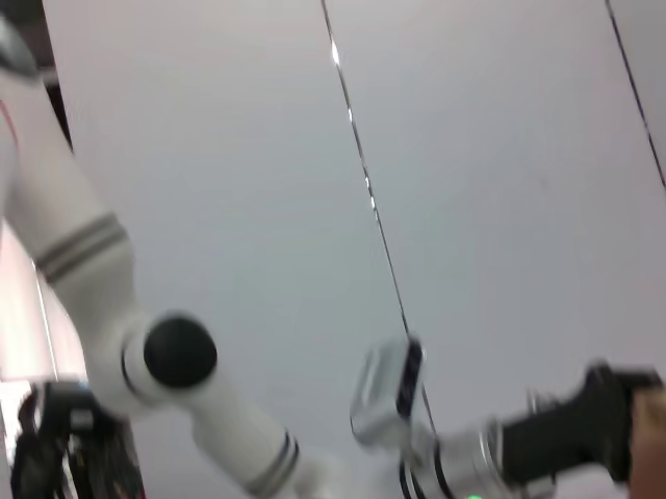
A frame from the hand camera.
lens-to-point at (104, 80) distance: 90.2 cm
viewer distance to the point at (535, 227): 87.9 cm
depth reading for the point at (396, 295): 86.7 cm
